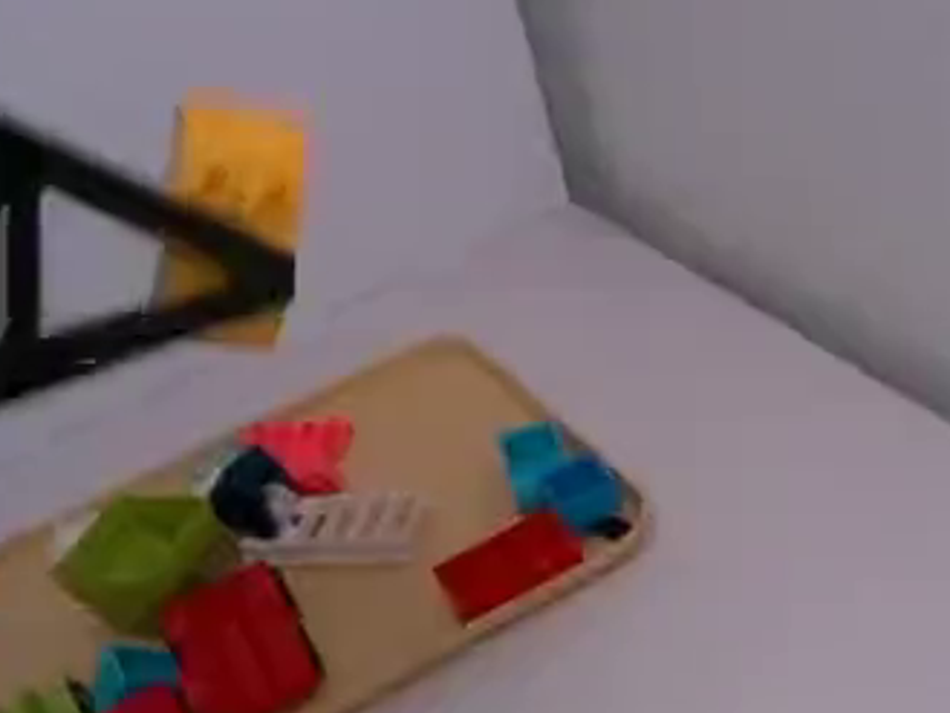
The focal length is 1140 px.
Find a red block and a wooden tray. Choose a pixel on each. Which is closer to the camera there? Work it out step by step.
Red block: at (535, 549), depth ≈ 54.2 cm
Wooden tray: at (425, 411), depth ≈ 69.4 cm
Depths: 54.2 < 69.4
Closer: red block
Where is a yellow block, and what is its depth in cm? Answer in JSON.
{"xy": [241, 154], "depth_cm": 27.2}
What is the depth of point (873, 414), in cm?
60.4
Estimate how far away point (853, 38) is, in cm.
55.0
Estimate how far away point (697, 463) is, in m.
0.601
